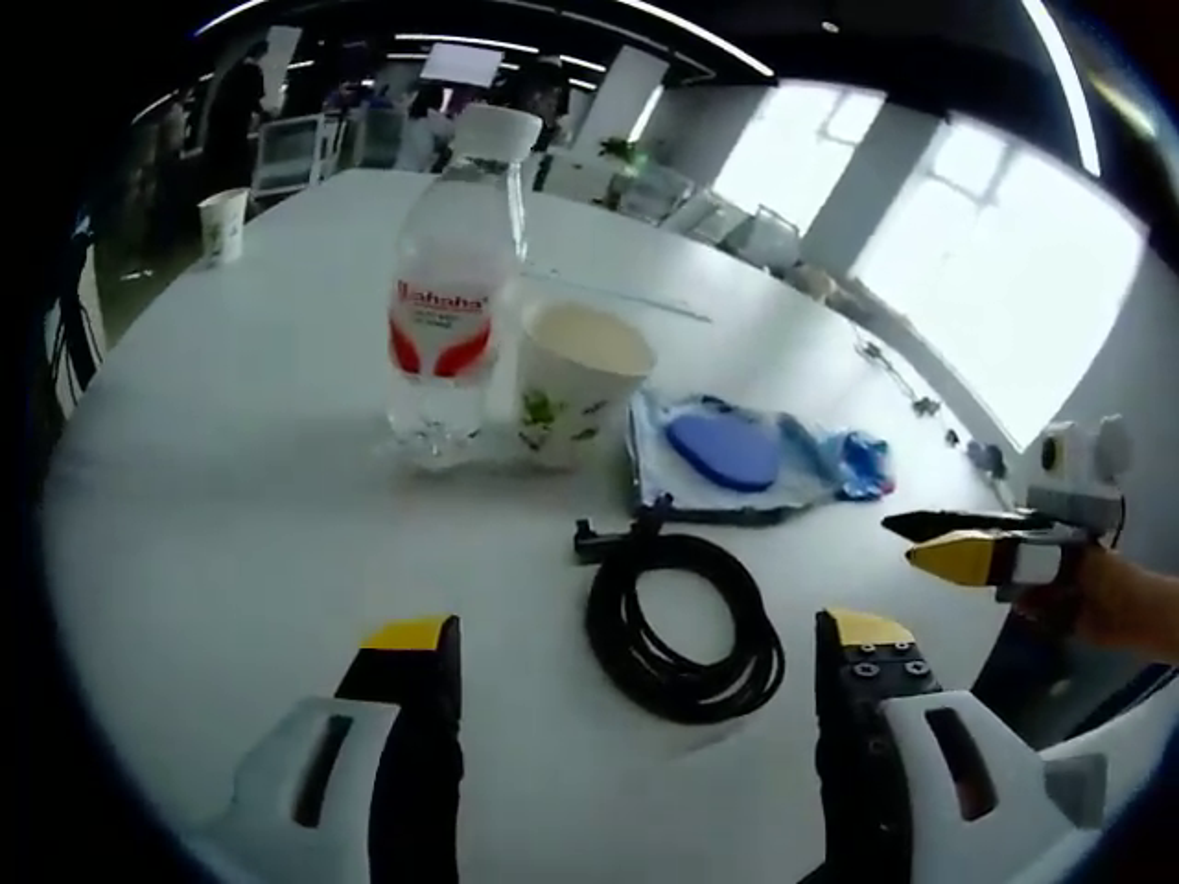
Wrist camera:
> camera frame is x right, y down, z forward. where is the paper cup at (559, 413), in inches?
(-1.4, -0.8, 7.6)
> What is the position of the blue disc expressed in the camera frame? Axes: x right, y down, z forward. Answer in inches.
(3.0, -0.1, 11.6)
